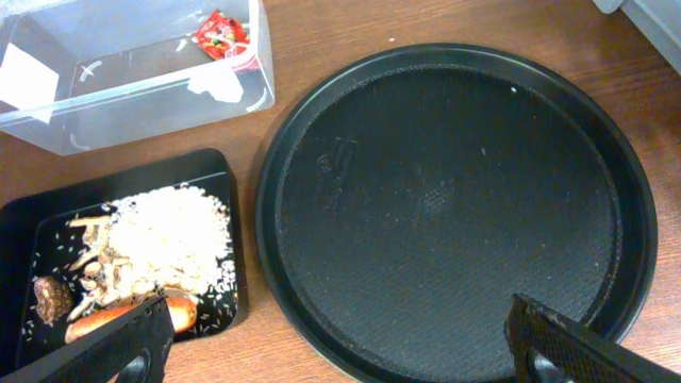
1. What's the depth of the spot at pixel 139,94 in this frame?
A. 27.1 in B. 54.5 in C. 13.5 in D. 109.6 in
C
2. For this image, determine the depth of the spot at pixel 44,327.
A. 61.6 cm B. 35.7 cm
B
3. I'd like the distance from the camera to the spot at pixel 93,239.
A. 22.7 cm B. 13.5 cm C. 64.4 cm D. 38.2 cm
D
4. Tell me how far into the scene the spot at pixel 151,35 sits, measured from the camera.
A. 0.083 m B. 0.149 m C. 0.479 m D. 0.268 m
C
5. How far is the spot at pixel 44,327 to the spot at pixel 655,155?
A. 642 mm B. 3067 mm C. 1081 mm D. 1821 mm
A
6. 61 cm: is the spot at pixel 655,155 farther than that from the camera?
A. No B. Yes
A
